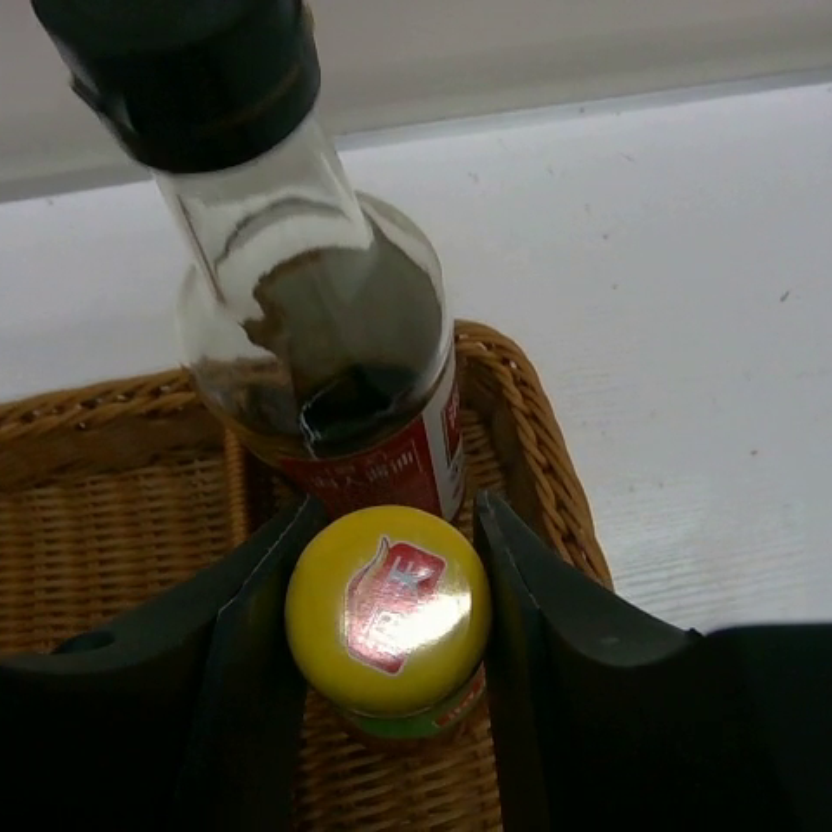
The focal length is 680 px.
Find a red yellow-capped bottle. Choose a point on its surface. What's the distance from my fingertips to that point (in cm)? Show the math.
Where the fingertips would meet: at (397, 510), depth ≈ 14.9 cm
Red yellow-capped bottle: at (389, 597), depth ≈ 10.3 cm
Forward = object depth - fingertip depth = 10.3 - 14.9 = -4.6 cm
Right of the fingertips ≈ 0.0 cm
Down from the fingertips ≈ 0.7 cm
Total distance = √(forward² + right² + down²) = √((-4.6)² + 0.0² + 0.7²) = 4.7 cm
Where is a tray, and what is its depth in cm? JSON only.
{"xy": [30, 519], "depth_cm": 31.5}
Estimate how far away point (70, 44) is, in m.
0.079
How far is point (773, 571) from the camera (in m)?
0.297
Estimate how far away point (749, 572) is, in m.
0.297
